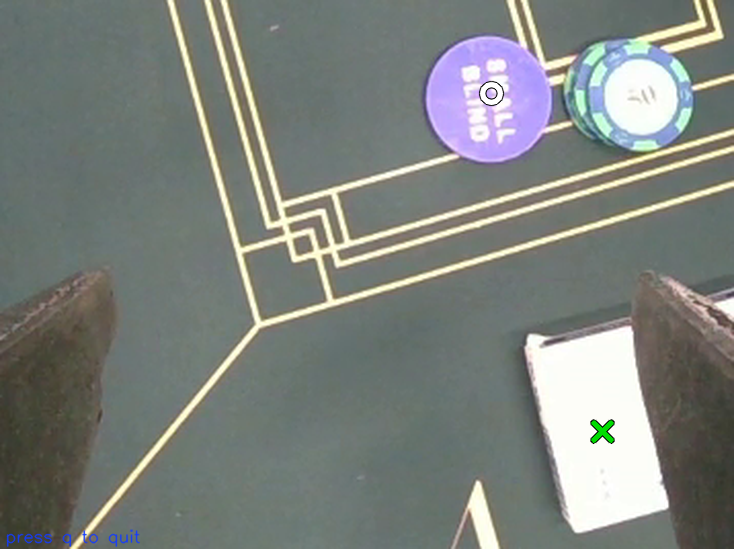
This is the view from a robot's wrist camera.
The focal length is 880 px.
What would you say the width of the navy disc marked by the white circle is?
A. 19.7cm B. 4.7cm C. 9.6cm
B
